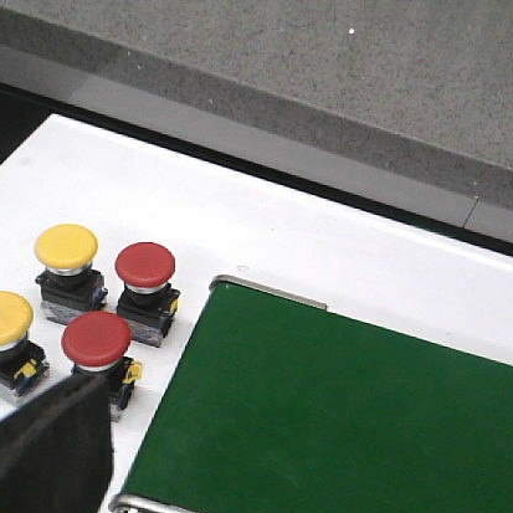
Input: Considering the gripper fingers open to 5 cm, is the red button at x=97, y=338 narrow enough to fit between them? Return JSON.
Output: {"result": true}
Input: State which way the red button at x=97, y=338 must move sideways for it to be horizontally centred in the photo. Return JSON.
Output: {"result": "right"}
